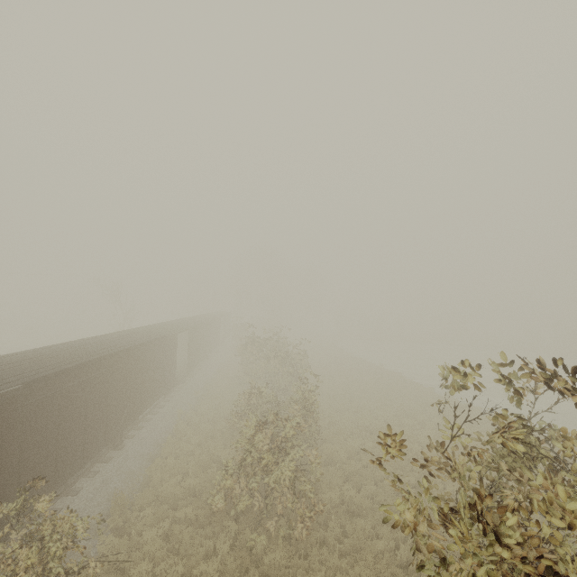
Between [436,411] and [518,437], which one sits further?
[436,411]

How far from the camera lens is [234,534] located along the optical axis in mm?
9562

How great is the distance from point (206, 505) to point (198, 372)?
18122 millimetres

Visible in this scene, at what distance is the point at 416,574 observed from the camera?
26.3ft

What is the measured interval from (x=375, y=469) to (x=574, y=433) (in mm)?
11836

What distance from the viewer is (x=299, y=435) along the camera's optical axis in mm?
13156

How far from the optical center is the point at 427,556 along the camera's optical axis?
2988 mm

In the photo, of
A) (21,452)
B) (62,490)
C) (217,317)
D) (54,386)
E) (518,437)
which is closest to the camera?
(518,437)

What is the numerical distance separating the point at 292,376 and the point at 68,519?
16.4 m

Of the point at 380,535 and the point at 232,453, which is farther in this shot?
the point at 232,453

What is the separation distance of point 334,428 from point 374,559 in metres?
8.42

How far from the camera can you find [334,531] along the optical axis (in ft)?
30.9

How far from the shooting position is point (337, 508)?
426 inches

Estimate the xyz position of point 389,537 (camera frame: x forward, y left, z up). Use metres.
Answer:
(9.16, -3.22, -7.91)

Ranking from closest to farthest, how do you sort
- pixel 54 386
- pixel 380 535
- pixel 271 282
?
pixel 54 386
pixel 380 535
pixel 271 282

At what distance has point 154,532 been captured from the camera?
8984mm

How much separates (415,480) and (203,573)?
28.9 feet

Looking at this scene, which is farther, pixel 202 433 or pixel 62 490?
pixel 202 433

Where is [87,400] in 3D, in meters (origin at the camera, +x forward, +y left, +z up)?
(10.05, 7.02, -3.91)
